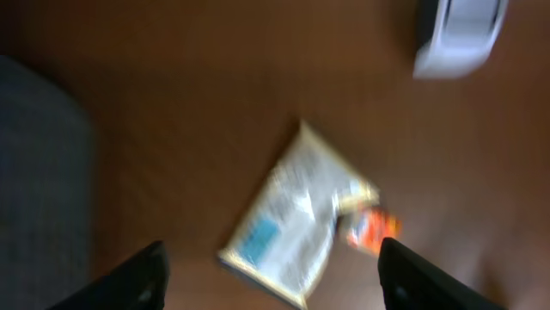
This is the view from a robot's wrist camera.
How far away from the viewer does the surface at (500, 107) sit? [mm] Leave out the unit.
433
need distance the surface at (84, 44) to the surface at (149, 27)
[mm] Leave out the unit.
89
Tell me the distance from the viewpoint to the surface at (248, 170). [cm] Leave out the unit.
39.5
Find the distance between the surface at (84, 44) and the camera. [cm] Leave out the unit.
37.4
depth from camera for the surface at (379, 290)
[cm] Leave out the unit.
41.2
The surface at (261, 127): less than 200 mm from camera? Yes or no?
no
